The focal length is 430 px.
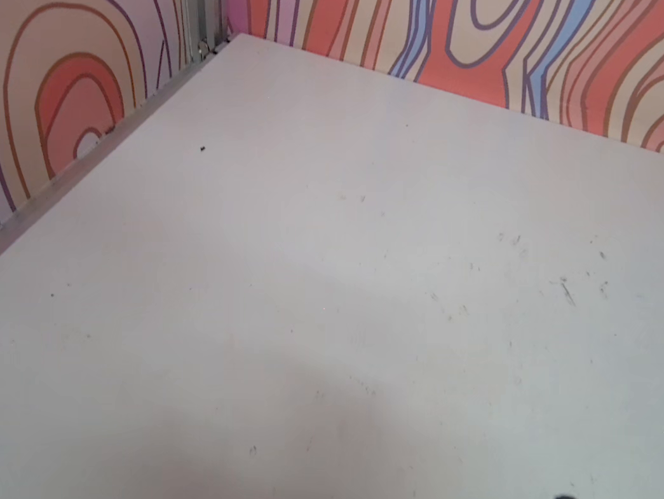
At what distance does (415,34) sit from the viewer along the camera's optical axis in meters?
0.449

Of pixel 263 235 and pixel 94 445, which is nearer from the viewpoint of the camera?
pixel 94 445

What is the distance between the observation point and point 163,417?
17.6cm

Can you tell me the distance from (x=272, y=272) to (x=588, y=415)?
17.6 centimetres

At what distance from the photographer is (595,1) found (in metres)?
0.400

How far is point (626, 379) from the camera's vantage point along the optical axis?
23.0 centimetres

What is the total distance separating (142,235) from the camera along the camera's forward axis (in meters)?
0.246

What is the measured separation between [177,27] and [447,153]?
0.986 feet

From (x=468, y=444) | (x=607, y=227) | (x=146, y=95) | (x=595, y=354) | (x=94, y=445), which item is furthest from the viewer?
(x=146, y=95)

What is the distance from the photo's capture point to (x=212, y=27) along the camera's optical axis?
461 mm

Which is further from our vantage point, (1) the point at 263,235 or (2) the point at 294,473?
(1) the point at 263,235

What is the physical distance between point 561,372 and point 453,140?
0.206m

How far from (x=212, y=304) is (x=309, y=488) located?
10.0cm

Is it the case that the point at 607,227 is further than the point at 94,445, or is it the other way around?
the point at 607,227

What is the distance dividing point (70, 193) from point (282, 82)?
21.0 cm

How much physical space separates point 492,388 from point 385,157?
0.609 feet

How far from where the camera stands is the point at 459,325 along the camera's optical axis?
237 mm

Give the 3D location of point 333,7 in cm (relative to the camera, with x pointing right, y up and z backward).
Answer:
(0.0, 22.6, -45.4)

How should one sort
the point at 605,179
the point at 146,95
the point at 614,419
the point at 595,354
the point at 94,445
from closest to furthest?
the point at 94,445, the point at 614,419, the point at 595,354, the point at 605,179, the point at 146,95

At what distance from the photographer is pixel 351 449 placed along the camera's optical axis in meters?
0.181

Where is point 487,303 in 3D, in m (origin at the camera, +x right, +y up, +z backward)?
(0.090, -0.030, -0.252)

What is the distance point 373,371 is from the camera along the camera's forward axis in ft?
0.684

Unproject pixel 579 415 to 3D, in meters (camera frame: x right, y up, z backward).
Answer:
(0.121, -0.077, -0.210)
